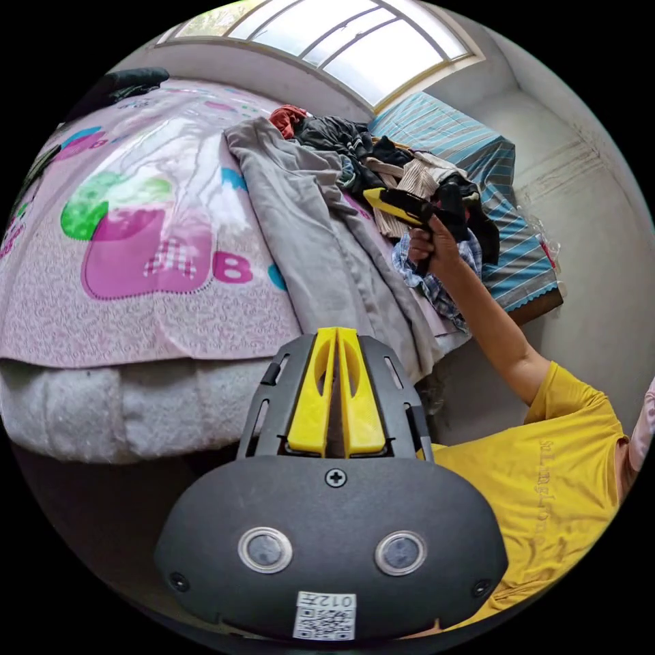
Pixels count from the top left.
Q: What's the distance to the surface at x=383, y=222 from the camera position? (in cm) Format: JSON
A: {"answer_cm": 46.8}
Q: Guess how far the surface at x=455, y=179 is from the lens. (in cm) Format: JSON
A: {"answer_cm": 53.7}
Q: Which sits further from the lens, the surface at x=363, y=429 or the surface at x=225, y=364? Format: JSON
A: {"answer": "surface at x=225, y=364"}
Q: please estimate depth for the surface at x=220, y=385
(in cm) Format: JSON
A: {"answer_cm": 11.3}
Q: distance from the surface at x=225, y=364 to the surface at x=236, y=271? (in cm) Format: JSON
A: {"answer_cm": 8.6}
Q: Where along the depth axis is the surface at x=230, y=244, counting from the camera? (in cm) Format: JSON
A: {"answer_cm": 16.7}
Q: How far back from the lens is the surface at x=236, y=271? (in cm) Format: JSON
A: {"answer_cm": 15.7}
